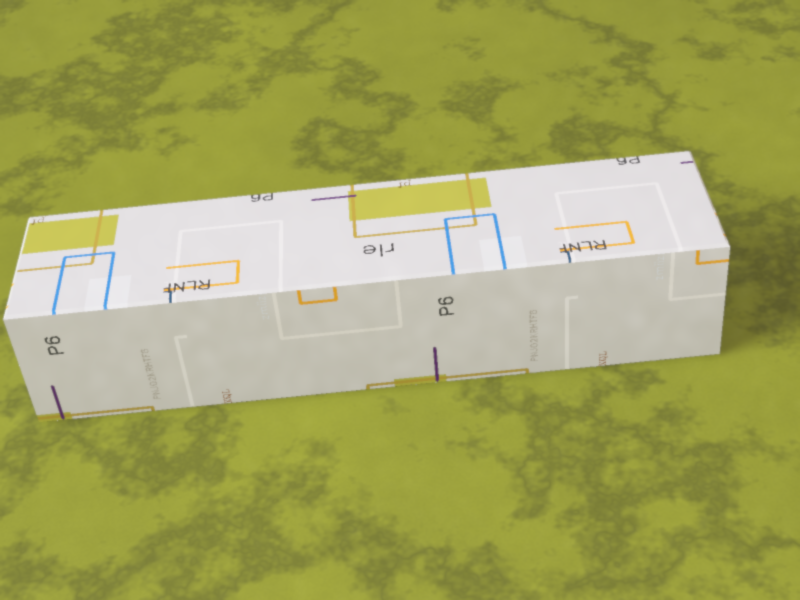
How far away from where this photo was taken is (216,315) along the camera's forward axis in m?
0.357

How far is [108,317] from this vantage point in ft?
1.164

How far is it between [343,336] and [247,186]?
11.3 cm

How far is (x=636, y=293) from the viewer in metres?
0.361

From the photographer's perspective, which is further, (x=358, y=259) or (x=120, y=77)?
(x=120, y=77)

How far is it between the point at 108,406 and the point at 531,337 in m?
0.119

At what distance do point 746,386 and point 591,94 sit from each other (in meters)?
0.157

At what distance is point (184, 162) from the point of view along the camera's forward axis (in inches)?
18.68

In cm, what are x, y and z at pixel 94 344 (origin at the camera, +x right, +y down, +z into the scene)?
(-8.1, 1.2, 36.0)

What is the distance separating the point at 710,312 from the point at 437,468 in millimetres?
86

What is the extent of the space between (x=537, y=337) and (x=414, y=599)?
8.5 cm

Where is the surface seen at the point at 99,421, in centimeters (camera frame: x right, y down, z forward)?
(-8.4, 3.4, 37.7)

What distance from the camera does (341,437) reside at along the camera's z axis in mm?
364

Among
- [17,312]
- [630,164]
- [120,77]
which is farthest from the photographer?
[120,77]

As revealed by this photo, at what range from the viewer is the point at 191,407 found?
0.378 meters

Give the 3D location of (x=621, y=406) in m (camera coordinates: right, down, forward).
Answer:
(0.060, 0.029, 0.365)

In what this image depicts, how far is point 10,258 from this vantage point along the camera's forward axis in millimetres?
439

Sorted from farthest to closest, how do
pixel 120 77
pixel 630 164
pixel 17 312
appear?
pixel 120 77, pixel 630 164, pixel 17 312

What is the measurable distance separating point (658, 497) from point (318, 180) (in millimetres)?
176

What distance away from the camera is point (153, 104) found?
50.6 cm

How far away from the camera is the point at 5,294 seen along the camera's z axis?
42.4 centimetres

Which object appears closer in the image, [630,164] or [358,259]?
[358,259]

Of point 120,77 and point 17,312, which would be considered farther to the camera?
point 120,77
